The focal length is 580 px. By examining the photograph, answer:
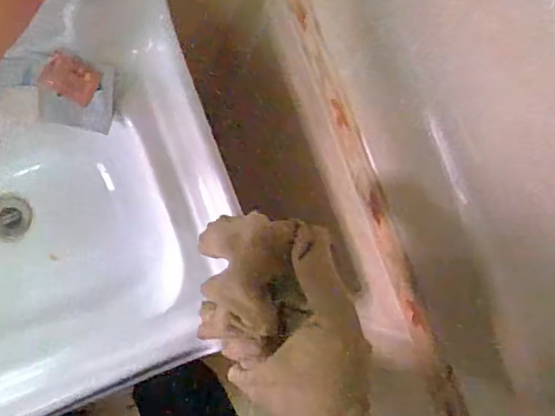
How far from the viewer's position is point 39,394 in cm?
71.4

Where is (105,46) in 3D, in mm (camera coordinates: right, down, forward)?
(-221, -207, 714)

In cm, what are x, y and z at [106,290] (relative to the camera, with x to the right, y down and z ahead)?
(-22.9, 11.0, 75.5)

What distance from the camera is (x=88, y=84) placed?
2.390ft

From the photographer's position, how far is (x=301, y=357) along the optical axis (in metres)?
0.46

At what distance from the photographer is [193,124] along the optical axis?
0.72 meters

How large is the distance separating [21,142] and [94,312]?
24.7 centimetres

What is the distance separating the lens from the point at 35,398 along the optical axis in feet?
2.33

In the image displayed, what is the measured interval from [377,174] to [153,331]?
1.122ft

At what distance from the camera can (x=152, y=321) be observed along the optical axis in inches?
28.84

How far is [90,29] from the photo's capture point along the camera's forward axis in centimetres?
70.7

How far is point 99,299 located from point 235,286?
1.106 ft

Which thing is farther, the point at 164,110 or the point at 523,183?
the point at 164,110

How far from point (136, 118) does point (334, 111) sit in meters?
0.26

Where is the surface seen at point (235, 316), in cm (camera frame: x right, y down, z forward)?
(-3.6, 9.1, 48.7)

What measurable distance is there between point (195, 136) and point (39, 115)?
0.701 ft

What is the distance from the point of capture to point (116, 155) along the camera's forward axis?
746 millimetres

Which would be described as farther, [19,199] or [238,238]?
[19,199]

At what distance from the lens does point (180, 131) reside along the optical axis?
2.366ft

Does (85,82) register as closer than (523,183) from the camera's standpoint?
No

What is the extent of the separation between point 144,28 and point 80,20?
8.4cm
